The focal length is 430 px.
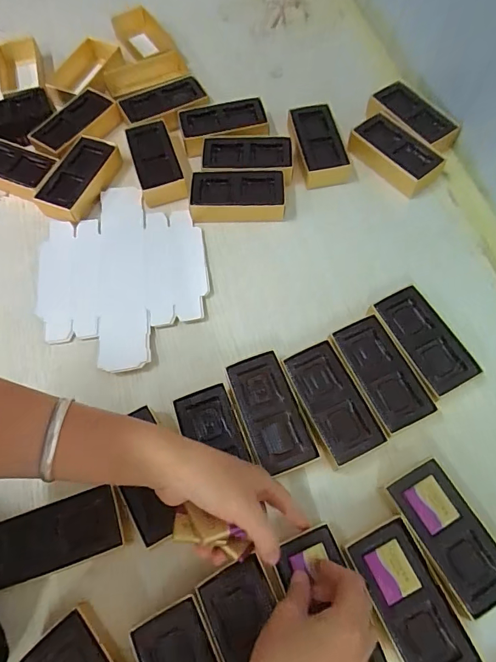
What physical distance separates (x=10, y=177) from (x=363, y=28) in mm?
543

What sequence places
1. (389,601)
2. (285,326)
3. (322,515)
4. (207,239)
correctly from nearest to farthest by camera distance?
(389,601), (322,515), (285,326), (207,239)

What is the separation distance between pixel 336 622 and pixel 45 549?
24.2 cm

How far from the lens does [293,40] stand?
65.9 centimetres

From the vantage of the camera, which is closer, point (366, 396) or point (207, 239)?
point (366, 396)

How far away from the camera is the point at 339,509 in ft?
1.303

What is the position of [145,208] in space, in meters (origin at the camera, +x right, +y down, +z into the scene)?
(-0.130, -0.155, 0.540)

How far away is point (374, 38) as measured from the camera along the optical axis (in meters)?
0.619

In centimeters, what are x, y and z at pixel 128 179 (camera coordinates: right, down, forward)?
(-15.5, -19.6, 55.1)

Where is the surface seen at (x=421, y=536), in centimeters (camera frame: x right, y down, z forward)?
(14.5, 17.2, 35.6)

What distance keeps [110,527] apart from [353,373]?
261 mm

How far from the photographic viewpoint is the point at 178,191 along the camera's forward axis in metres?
0.525

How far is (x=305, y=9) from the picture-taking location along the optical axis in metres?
0.686

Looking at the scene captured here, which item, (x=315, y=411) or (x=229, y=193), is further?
(x=229, y=193)

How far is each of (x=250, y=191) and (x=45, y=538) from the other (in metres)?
0.423

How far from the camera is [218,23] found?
2.665 ft

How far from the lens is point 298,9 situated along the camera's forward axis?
0.685 metres

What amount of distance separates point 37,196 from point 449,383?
501 millimetres

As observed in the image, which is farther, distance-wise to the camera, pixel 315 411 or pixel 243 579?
pixel 315 411

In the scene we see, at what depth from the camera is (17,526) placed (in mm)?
367

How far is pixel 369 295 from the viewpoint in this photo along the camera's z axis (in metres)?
0.482

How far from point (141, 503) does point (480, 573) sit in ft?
0.937

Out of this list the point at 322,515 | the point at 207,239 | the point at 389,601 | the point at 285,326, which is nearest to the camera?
the point at 389,601
